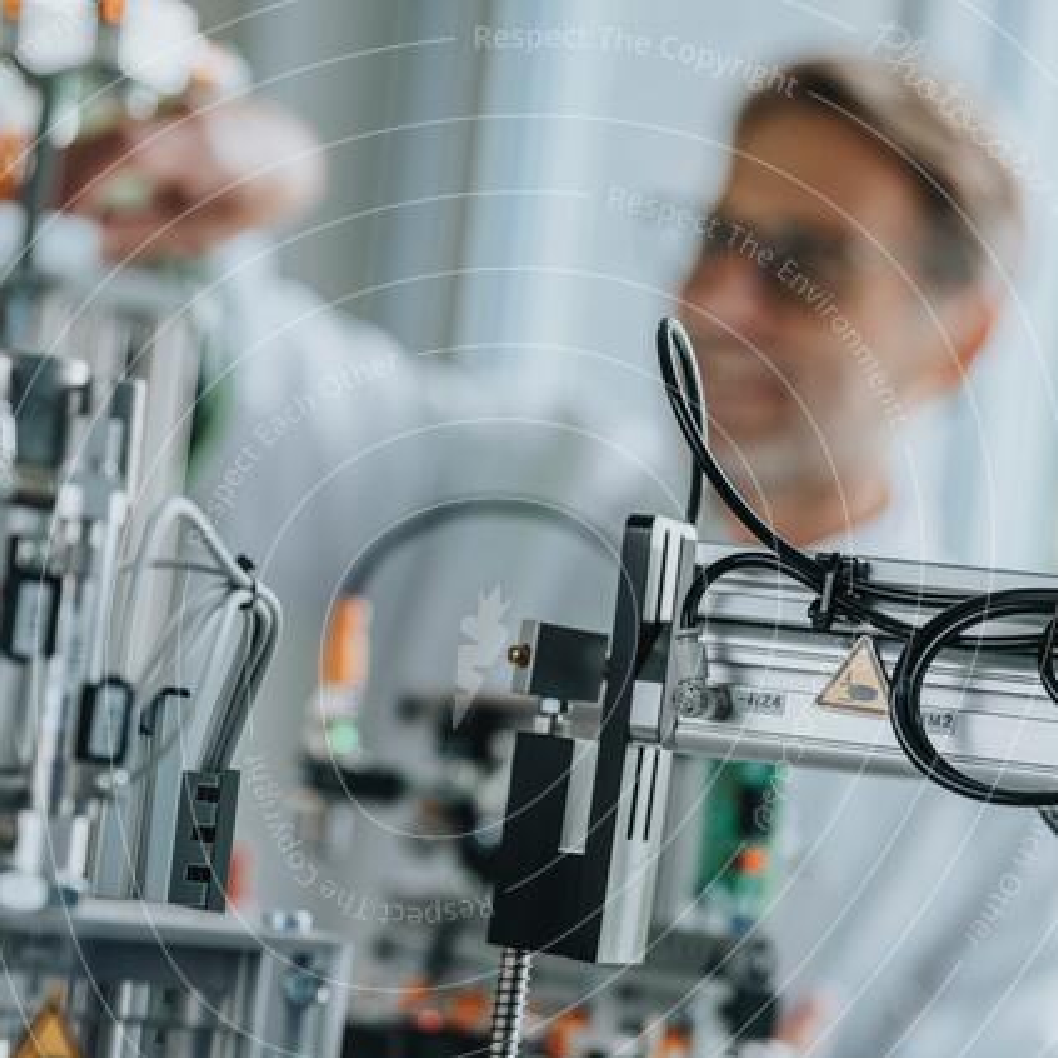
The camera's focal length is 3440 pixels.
Input: What's the camera depth reading for pixel [303, 448] in meters? Number only.
Output: 2.32
Input: quick q: the eyeglasses under 4m from the cam? Yes or no?
Output: yes
Input: Give the depth of the man with gray hair relative to the camera. (in meters) Number only.
Output: 2.36
